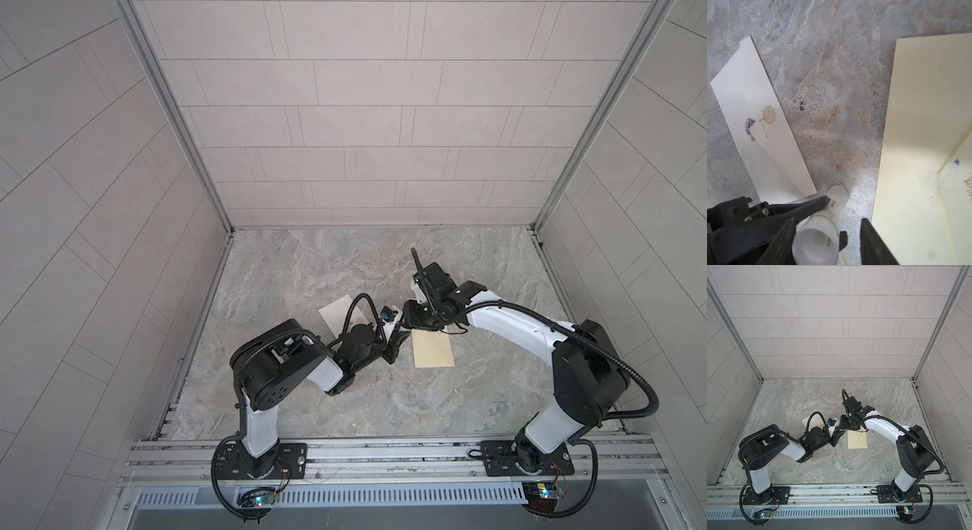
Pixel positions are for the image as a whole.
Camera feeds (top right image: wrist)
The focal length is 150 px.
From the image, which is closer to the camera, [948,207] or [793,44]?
[948,207]

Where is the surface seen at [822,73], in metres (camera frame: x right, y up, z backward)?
(-0.020, 0.063, -0.175)

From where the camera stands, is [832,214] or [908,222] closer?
[832,214]

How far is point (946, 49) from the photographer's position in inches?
5.40

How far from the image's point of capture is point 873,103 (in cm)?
16.0

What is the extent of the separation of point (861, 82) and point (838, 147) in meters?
0.07

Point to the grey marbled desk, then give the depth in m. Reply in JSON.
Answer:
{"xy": [827, 68], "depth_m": 0.172}

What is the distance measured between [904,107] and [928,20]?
6.9 centimetres

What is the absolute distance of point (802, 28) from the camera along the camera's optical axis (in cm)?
17.7

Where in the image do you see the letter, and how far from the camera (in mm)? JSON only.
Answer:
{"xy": [762, 128], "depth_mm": 209}

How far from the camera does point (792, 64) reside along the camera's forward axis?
0.611ft

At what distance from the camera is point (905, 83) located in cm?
14.8

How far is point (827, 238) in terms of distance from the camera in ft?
0.25

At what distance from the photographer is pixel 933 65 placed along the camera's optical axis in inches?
5.52

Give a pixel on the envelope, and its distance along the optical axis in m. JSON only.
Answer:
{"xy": [941, 126], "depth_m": 0.141}

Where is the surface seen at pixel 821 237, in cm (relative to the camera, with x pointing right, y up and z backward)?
(-1.0, -5.4, -7.8)

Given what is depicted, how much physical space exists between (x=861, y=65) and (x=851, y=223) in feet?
0.56

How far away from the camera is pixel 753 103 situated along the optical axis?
8.36 inches

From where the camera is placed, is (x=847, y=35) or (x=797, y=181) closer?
(x=847, y=35)

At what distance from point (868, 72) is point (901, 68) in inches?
1.20

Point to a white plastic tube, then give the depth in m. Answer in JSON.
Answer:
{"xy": [821, 238], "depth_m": 0.077}
